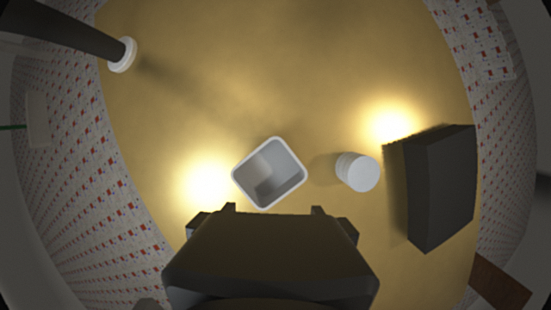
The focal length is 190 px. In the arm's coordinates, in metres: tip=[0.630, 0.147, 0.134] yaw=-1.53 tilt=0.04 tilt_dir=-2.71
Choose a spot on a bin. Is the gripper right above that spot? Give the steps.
Bin: pixel (269, 173)
Where the gripper would land: (273, 168)
Offset right in the picture ≈ -0.008 m
Offset up in the picture ≈ -0.009 m
Picture right, in the arm's axes = (cos(yaw), sin(yaw)) = (cos(-1.53), sin(-1.53)) = (0.041, -0.999)
Picture up, in the arm's axes = (-sin(yaw), cos(yaw)) = (0.999, 0.041)
Move = offset right × picture right + offset up × picture up = -0.008 × (0.041, -0.999) + (-0.009) × (0.999, 0.041) = (-0.009, 0.008) m
Target = tip + move = (0.630, 0.147) + (-0.009, 0.008) = (0.621, 0.155) m
Distance to move = √((-0.009)² + 0.008²) = 0.012 m
Lined up (within 0.02 m)? 0.012 < 0.02, so yes
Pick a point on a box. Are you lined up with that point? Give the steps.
Box: pixel (441, 184)
Where the gripper would land: (273, 168)
Offset right in the picture ≈ 0.329 m
Offset up in the picture ≈ -0.009 m
Picture right, in the arm's axes = (cos(yaw), sin(yaw)) = (cos(-1.53), sin(-1.53)) = (0.041, -0.999)
Picture up, in the arm's axes = (-sin(yaw), cos(yaw)) = (0.999, 0.041)
Move = offset right × picture right + offset up × picture up = 0.329 × (0.041, -0.999) + (-0.009) × (0.999, 0.041) = (0.004, -0.329) m
Target = tip + move = (0.630, 0.147) + (0.004, -0.329) = (0.634, -0.182) m
Distance to move = √(0.004² + (-0.329)²) = 0.329 m
Lined up (within 0.02 m)? 0.329 ≥ 0.02, so no
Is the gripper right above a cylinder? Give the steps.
Cylinder: pixel (357, 170)
Where the gripper would land: (273, 168)
Offset right in the picture ≈ 0.133 m
Offset up in the picture ≈ 0.014 m
Picture right, in the arm's axes = (cos(yaw), sin(yaw)) = (cos(-1.53), sin(-1.53)) = (0.041, -0.999)
Picture up, in the arm's axes = (-sin(yaw), cos(yaw)) = (0.999, 0.041)
Move = offset right × picture right + offset up × picture up = 0.133 × (0.041, -0.999) + 0.014 × (0.999, 0.041) = (0.019, -0.132) m
Target = tip + move = (0.630, 0.147) + (0.019, -0.132) = (0.649, 0.015) m
Distance to move = √(0.019² + (-0.132)²) = 0.133 m
Lined up (within 0.02 m)? 0.133 ≥ 0.02, so no
